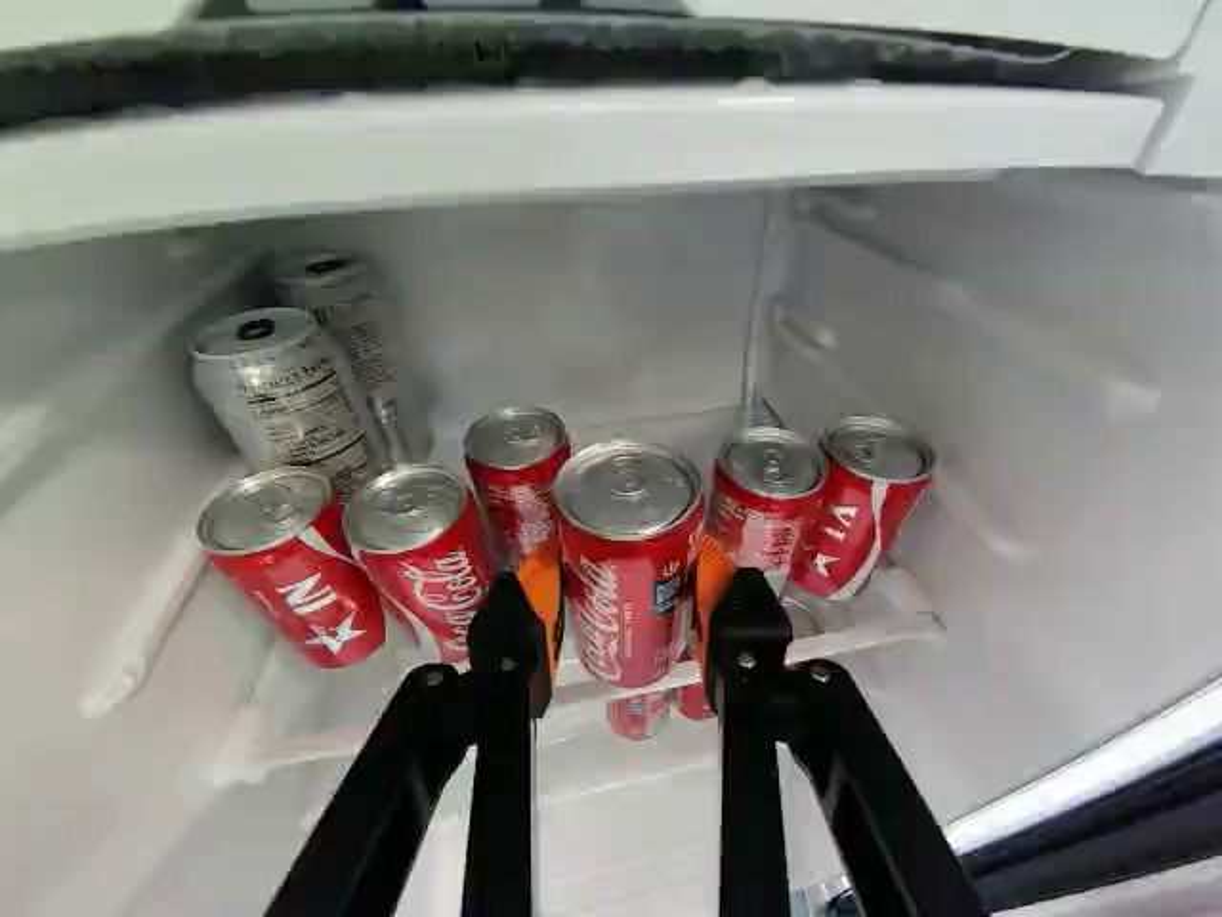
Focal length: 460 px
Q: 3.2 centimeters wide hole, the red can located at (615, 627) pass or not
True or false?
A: false
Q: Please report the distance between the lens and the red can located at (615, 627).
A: The camera is separated from the red can located at (615, 627) by 17.7 centimeters.
